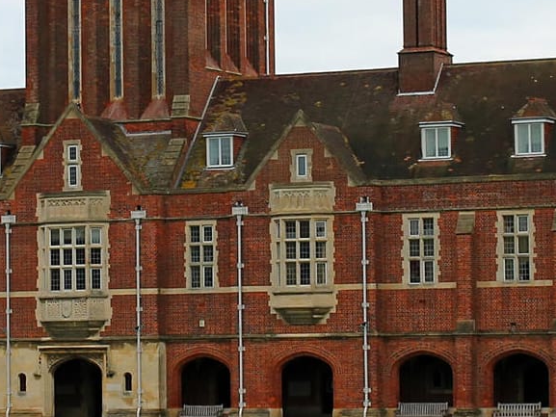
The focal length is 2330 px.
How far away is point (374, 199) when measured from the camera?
199ft

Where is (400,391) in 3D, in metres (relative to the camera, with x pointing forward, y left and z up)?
(61.73, -3.21, -4.81)

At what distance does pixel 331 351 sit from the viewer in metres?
61.0

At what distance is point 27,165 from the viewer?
2556 inches

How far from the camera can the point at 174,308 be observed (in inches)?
2490

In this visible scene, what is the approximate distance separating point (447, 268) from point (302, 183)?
447 cm

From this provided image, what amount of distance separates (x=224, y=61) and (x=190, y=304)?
27.0 ft

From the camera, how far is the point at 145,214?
63004 millimetres

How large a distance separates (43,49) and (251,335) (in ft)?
38.1

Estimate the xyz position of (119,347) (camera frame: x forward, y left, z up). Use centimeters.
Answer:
(6340, 433, -378)

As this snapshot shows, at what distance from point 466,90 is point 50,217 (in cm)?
1193

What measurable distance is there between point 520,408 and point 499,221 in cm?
474

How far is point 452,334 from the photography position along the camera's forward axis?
59.8 metres

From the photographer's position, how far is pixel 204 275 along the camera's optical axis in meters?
62.9

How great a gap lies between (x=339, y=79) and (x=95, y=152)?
7.19 m

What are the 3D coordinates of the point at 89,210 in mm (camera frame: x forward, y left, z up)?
(63645, 5169, -56)

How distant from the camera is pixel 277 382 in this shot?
61.7 m

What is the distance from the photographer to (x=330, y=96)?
6464 centimetres
